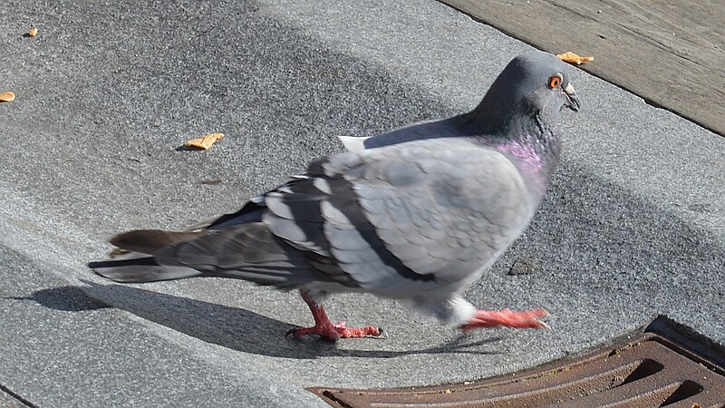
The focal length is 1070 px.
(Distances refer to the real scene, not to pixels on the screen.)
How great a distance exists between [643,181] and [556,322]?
0.88m

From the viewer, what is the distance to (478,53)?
5188 millimetres

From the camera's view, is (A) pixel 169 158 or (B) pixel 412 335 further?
(A) pixel 169 158

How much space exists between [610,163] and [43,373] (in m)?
2.54

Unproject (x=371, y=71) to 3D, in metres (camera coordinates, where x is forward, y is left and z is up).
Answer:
(4.91, -0.04, 0.61)

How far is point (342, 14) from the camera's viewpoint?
5.37 m

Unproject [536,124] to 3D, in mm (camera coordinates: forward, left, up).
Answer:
(3422, -556, 253)

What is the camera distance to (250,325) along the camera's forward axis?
3.57 meters

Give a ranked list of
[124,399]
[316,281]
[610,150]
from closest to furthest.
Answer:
[124,399] → [316,281] → [610,150]

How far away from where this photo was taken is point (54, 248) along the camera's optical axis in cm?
367

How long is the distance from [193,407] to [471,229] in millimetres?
1024

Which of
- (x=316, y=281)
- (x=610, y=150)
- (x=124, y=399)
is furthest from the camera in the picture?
(x=610, y=150)

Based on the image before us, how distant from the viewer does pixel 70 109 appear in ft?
16.0

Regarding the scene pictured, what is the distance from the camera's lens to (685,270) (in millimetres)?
3939

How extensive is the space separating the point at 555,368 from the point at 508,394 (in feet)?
0.83

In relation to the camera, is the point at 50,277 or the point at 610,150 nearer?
the point at 50,277

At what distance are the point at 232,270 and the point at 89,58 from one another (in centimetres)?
236

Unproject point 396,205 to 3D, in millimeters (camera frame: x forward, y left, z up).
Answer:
(3230, -102, -4)

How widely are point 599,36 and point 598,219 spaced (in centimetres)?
164

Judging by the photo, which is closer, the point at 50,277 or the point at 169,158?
the point at 50,277

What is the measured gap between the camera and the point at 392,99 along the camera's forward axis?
4.78m

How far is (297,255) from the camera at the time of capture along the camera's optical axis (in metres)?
3.26

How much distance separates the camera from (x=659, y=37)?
18.2 ft
